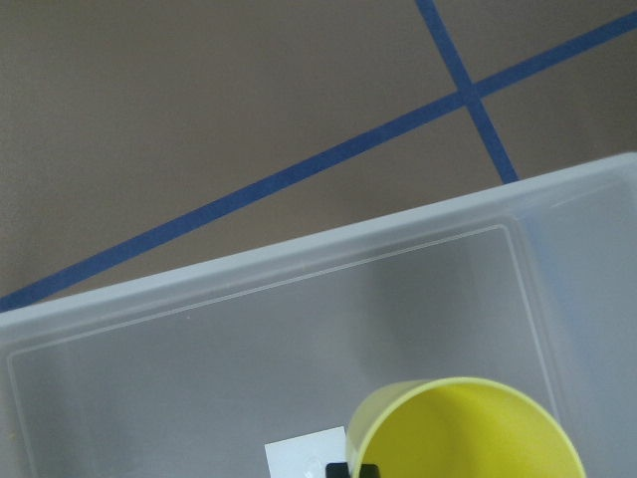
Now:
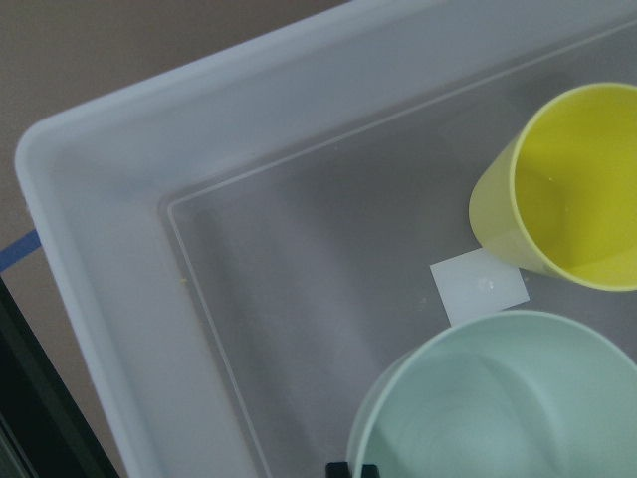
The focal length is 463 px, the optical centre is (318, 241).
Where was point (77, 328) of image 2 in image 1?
out of view
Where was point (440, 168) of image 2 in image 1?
[288, 349]
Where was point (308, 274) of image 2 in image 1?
[141, 441]
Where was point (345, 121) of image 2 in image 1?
[201, 293]
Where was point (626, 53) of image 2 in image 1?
[482, 257]
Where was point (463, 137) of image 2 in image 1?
[314, 321]
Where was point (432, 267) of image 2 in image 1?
[266, 446]
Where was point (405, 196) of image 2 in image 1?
[250, 373]
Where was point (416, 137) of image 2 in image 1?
[269, 316]
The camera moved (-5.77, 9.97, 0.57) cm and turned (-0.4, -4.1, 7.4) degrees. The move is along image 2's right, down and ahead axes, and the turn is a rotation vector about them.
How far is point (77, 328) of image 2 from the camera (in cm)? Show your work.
Match in image 1: out of view, so can't triangulate
Depth by eye ~ 14.7 cm
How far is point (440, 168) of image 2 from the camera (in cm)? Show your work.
Match in image 1: (288, 349)
Lens distortion: small
Without the rotation = (288, 349) rotated by (0.4, 4.1, -7.4) degrees = (335, 346)
Disparity in y = 346 - 168 = 178 px
Pixels from centre = 346 - 241 = 105 px
Depth = (focal length * move down - pixels from centre * move ahead) / disparity = (463 * 9.97 - 105 * 0.57) / 178 = (4616.11 - 59.85) / 178 = 4556.26 / 178 = 25.6 cm
